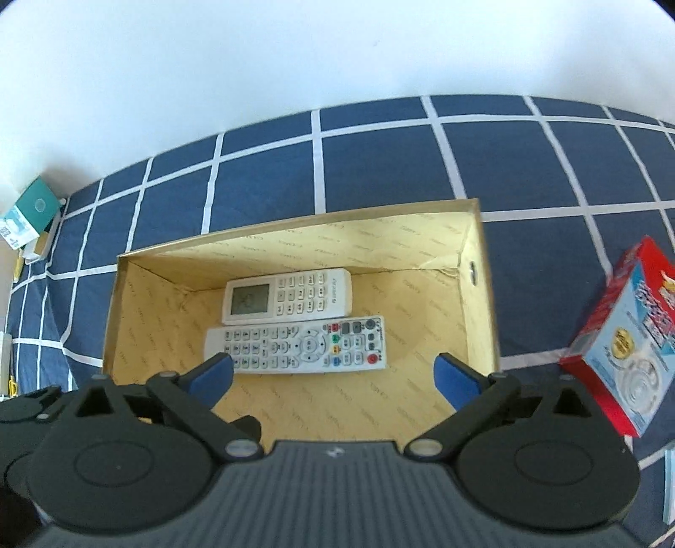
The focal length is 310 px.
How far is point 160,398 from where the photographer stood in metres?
0.07

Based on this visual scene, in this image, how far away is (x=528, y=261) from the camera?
0.880 ft

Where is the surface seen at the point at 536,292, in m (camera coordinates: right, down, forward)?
(0.195, 0.010, 0.257)

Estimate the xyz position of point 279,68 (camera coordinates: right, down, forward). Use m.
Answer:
(-0.071, -0.276, 0.332)

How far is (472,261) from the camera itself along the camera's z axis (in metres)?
0.22

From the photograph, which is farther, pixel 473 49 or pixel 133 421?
pixel 473 49

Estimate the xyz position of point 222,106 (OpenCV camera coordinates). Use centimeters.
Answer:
(-16.2, -25.6, 38.3)

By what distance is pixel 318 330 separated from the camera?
27.0cm

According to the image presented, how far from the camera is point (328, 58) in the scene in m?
0.32

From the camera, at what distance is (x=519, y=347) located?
9.72 inches

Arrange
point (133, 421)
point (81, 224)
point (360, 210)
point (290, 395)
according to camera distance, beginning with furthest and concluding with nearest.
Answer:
point (81, 224) > point (290, 395) > point (360, 210) > point (133, 421)

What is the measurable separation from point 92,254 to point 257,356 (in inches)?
15.90

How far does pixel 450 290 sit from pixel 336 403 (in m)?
0.15

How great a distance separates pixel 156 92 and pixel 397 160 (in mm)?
357

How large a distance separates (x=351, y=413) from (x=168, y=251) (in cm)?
21.6

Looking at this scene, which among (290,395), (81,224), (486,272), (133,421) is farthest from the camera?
(81,224)

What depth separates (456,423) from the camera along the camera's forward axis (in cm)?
6.4

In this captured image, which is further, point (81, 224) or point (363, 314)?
point (81, 224)

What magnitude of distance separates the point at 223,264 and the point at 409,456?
260mm

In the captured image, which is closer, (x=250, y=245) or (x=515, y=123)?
(x=250, y=245)

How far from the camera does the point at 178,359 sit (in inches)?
12.63

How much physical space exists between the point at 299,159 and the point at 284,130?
0.223 ft

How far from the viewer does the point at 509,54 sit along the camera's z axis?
27.6 cm
